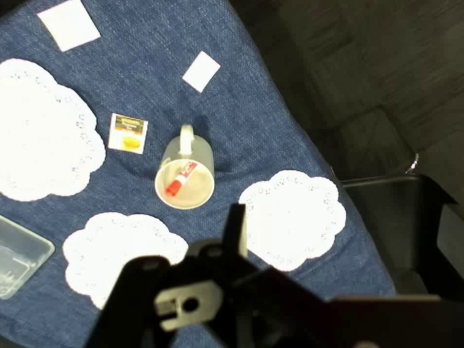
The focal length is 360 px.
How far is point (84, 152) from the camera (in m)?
0.627
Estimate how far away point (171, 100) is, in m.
0.609
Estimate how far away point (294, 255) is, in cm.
82.3
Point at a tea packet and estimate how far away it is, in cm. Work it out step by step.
Position in the image: (128, 133)
Edges: (109, 130), (145, 137)
Apparent size = √((145 − 109)² + (137 − 130)²) = 37 px
True size ≈ 6.0 cm
Distance = focal length × true size / apparent size = 360 × 6.0 / 37 = 58.4 cm
